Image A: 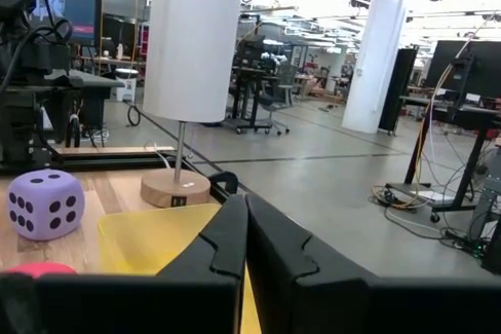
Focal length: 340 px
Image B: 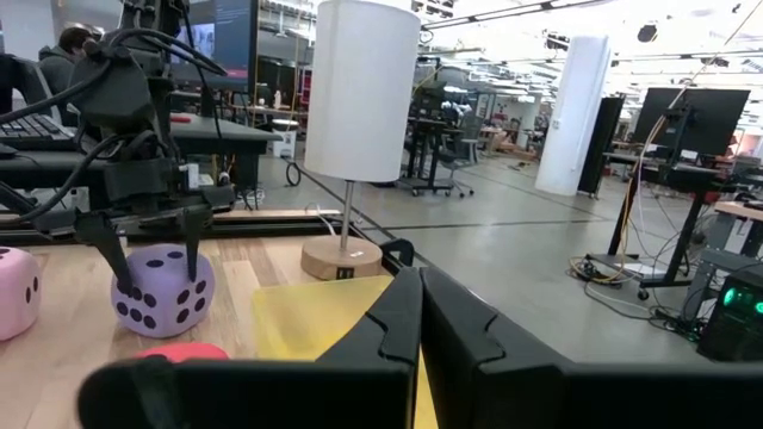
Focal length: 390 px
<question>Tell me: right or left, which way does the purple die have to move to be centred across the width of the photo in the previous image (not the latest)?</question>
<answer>right</answer>
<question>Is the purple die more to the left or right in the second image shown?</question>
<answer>left</answer>
